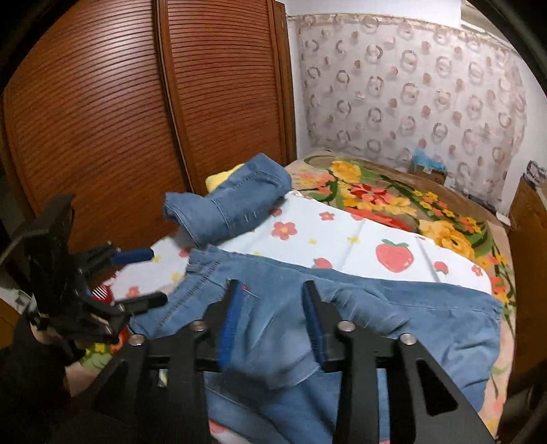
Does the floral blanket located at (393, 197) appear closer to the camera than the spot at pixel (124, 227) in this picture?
No.

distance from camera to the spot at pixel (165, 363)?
2.5 inches.

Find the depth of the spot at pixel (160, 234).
35.3 inches.

